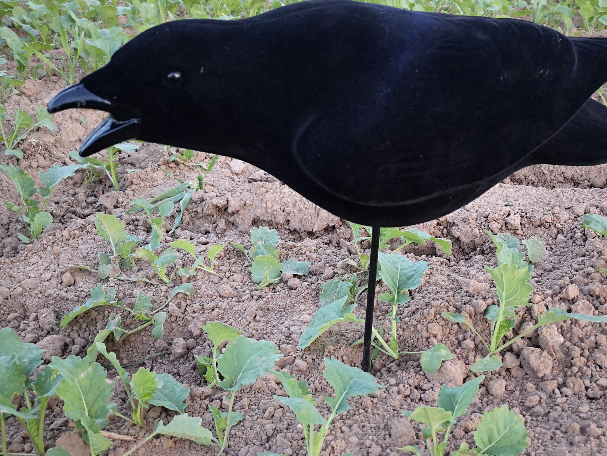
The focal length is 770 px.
- depth from camera for the green seedling near (228,379)
(in inches)
- ~23.4 in.
- need width of the black metal stake near (371,298)
(in inches)
- ~0.2 in.
- Tell me which of the black crow decoy near (367,101) and the black metal stake near (371,298) is more distant from the lens.
- The black metal stake.
- From the black crow decoy near (367,101), how far is the green seedling near (228,379)? (in inches)
- ~9.6 in.
